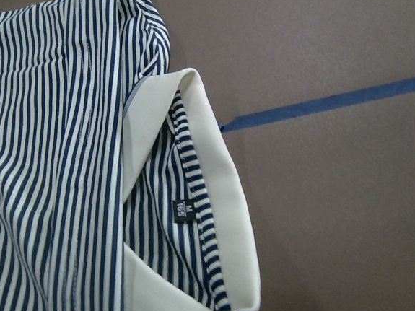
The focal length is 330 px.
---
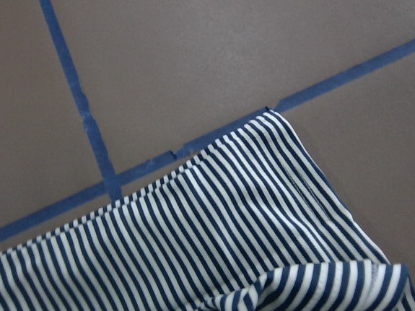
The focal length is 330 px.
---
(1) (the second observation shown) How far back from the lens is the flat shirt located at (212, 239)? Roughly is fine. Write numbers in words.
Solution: twenty-two centimetres
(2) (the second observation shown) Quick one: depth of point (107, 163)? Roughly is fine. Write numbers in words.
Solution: twenty-five centimetres
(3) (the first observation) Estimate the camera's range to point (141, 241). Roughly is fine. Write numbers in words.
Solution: twenty centimetres
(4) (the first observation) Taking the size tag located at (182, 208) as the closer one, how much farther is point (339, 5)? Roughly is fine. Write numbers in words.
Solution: six centimetres
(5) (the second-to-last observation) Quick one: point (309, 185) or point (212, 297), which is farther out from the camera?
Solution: point (309, 185)
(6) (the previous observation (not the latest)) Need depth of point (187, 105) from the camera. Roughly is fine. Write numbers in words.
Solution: twenty-one centimetres
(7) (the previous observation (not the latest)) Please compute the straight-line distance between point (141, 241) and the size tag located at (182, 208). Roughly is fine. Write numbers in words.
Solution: three centimetres
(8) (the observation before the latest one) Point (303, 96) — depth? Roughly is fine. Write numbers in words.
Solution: twenty-three centimetres
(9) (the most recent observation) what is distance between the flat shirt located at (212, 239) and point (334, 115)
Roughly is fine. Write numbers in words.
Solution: thirteen centimetres
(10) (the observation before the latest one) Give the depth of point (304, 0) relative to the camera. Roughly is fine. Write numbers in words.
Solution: twenty-six centimetres
